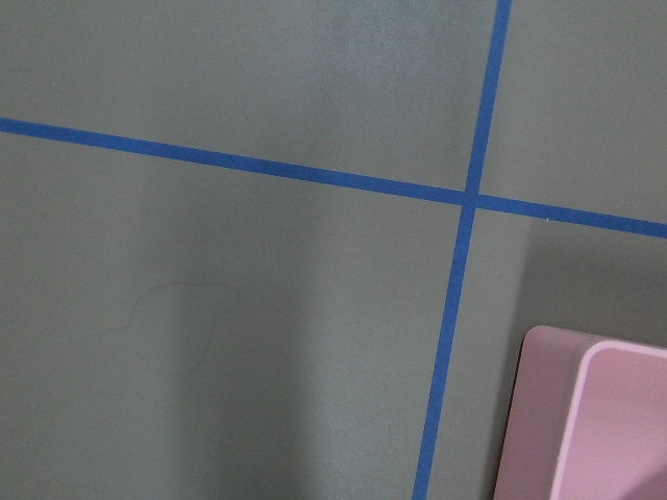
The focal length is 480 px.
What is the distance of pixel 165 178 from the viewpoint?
347mm

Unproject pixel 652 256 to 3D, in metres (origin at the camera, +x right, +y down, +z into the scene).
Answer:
(0.224, 0.006, 0.339)

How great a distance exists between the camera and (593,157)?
1.112ft

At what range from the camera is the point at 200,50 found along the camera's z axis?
1.132 feet

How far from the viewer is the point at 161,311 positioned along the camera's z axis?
1.147 ft

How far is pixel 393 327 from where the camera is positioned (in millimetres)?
345

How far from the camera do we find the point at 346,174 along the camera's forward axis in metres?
0.34

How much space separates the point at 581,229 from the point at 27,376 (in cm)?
41.4

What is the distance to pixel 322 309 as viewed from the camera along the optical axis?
0.35 metres

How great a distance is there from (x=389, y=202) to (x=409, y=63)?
10.0 cm

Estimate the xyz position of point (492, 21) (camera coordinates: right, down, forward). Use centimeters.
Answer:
(11.1, -16.0, 33.9)

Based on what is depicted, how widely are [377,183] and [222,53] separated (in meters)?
0.14

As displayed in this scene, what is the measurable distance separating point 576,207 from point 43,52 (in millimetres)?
399

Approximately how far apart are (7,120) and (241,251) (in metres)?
0.20

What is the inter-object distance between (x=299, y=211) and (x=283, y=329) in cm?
8.6

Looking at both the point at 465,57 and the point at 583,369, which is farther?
the point at 465,57

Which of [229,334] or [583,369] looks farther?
[229,334]

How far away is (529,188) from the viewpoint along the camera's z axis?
1.117 ft

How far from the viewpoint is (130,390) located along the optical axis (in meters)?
0.35

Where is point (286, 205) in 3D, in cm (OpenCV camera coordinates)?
(-3.5, -3.1, 34.5)

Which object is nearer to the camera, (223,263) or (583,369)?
(583,369)
